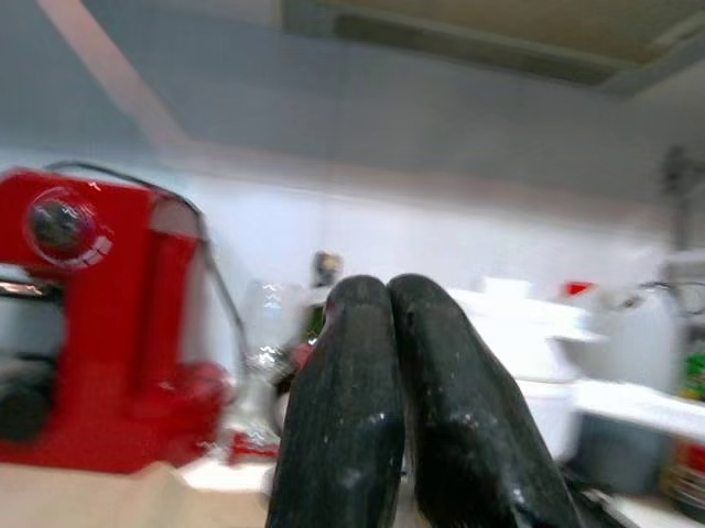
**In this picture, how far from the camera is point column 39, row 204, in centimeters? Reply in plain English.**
From where the picture was taken, point column 39, row 204 is about 43.1 centimeters away.

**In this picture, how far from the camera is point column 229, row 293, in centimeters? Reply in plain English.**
From where the picture was taken, point column 229, row 293 is about 64.4 centimeters away.

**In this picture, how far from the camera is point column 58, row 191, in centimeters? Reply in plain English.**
From where the picture was taken, point column 58, row 191 is about 43.5 centimeters away.

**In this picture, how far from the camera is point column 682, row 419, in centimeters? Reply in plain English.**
From where the picture was taken, point column 682, row 419 is about 44.6 centimeters away.

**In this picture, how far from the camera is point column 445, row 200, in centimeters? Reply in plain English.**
From where the picture was taken, point column 445, row 200 is about 74.4 centimeters away.

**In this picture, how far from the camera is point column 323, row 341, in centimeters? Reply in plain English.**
From where the picture was taken, point column 323, row 341 is about 7.0 centimeters away.

